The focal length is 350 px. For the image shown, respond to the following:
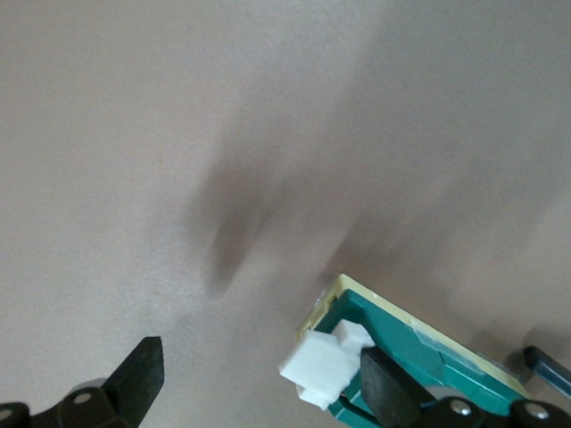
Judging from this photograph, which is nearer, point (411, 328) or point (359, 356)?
point (359, 356)

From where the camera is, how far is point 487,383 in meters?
0.156

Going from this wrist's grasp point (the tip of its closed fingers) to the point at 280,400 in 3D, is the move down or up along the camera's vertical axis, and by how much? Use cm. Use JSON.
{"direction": "down", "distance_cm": 4.7}

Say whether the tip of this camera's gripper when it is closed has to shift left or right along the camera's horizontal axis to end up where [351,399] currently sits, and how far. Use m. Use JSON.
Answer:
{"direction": "right", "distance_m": 0.037}

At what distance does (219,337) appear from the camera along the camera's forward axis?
0.187 meters

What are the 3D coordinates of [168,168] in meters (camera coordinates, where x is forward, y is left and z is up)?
(0.162, 0.056, 0.022)

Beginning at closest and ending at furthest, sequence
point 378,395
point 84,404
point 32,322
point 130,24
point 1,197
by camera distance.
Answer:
point 84,404 → point 378,395 → point 130,24 → point 1,197 → point 32,322

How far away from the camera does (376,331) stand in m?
0.143

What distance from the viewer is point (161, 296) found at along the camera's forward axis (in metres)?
0.181

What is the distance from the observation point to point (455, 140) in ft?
0.507

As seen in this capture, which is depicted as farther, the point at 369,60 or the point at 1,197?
the point at 1,197

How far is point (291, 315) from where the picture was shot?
7.15 inches

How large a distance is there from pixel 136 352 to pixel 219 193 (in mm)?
76

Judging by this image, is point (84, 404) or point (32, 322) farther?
point (32, 322)

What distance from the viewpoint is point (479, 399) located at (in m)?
0.151

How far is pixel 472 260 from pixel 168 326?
0.162m

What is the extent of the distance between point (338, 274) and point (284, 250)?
30 millimetres

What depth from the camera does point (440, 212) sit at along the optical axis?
0.537ft

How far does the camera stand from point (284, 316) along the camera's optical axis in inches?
7.17

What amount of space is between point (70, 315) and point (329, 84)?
18.0 cm

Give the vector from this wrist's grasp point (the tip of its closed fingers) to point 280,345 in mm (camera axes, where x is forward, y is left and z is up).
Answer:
(23, -7, -11)

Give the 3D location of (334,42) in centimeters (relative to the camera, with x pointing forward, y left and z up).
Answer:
(14.5, -2.0, 7.3)

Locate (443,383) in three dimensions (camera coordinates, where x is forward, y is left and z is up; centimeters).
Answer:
(13.9, -6.3, -6.8)

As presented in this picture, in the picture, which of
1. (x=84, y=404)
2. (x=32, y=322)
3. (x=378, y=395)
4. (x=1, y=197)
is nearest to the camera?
(x=84, y=404)

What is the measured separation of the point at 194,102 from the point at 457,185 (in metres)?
0.126

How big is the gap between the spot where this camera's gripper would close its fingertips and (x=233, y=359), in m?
0.039

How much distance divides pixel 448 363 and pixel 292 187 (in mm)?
105
